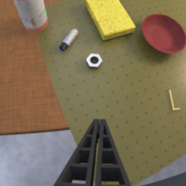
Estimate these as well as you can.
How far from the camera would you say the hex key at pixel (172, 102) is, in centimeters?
31.0 cm.
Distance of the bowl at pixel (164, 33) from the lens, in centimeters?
35.6 cm.
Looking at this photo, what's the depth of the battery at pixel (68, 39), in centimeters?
33.0 cm.
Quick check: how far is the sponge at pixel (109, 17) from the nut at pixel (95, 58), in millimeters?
93 mm.
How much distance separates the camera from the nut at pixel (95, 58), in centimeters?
32.8 cm.
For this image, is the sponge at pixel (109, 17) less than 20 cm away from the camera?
No.
